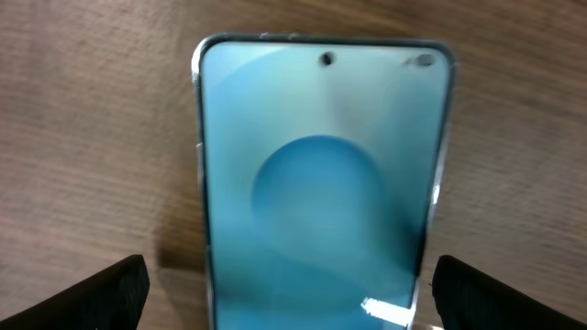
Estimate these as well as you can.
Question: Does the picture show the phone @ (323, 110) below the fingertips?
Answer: no

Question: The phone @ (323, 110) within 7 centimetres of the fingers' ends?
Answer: yes

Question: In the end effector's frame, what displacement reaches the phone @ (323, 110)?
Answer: 0.9 centimetres to the right; 5.0 centimetres up; 1.0 centimetres forward

